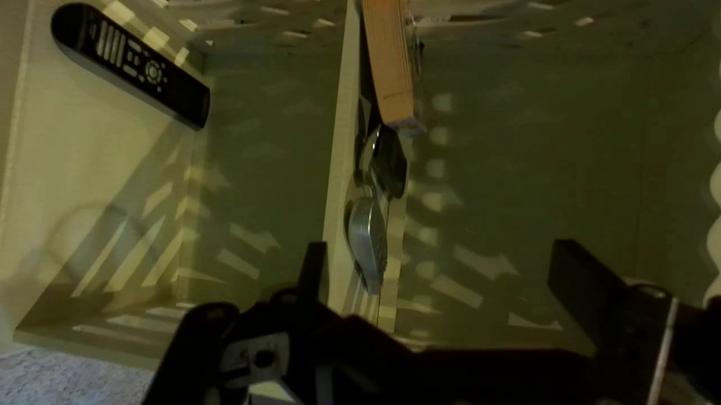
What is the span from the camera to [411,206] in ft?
1.79

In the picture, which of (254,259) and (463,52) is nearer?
(463,52)

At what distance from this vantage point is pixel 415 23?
1.518ft

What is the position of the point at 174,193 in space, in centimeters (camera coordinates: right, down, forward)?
(-27.3, -1.8, 59.7)

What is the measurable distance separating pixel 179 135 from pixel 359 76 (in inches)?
13.88

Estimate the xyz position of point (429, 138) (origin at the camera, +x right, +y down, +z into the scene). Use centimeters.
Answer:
(8.7, -8.8, 54.5)

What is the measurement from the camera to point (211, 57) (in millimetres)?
623

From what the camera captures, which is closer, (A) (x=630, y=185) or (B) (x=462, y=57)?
(A) (x=630, y=185)

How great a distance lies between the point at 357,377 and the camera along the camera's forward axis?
83mm

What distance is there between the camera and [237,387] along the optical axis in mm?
111

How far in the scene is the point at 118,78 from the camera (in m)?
0.46

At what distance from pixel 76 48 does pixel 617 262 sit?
2.047ft

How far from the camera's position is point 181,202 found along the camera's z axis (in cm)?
61.2

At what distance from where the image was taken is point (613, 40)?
46.2cm

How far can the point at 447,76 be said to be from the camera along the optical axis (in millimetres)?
542

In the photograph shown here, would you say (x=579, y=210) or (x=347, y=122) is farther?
(x=579, y=210)

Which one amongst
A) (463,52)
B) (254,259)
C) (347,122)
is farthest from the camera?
(254,259)

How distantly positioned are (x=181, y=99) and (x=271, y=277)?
0.889 ft

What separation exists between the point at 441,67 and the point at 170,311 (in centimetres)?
47.4

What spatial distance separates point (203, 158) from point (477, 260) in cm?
42.3

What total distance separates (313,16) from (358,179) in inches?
9.35

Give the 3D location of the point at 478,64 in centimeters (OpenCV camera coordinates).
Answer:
(14.8, -18.1, 53.2)

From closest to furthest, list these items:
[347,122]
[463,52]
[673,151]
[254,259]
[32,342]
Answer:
1. [347,122]
2. [32,342]
3. [673,151]
4. [463,52]
5. [254,259]
